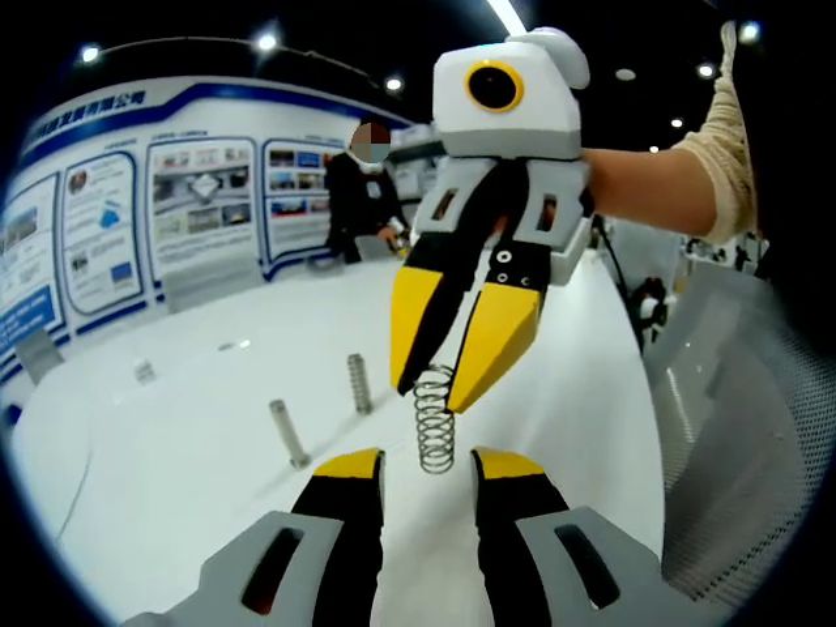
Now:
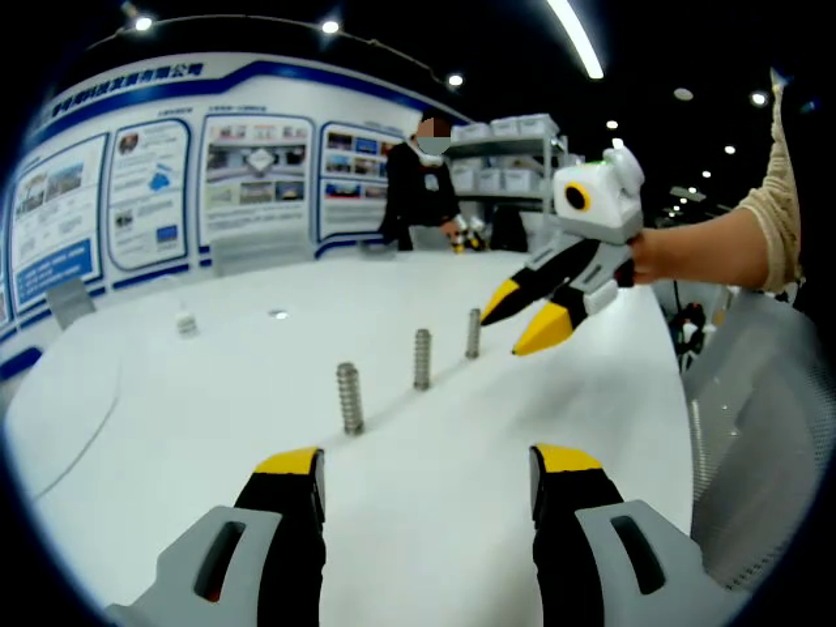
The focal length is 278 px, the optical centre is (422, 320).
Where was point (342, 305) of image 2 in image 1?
[289, 330]
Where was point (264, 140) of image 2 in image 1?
[207, 165]
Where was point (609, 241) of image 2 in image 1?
moved
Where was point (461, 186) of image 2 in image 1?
[406, 189]
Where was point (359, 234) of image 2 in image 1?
[308, 250]
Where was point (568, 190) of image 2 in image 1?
moved
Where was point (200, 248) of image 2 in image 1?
[155, 284]
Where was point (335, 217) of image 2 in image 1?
[283, 236]
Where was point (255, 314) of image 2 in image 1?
[207, 350]
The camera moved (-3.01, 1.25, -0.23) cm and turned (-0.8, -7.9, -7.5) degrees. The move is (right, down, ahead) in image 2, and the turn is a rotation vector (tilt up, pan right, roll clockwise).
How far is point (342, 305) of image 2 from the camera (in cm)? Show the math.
Same point in image 1: (289, 330)
Lens distortion: too large to triangulate
Depth: about 50.6 cm
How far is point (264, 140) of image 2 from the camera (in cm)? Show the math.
Same point in image 1: (207, 165)
Lens distortion: too large to triangulate
Depth: about 152.5 cm
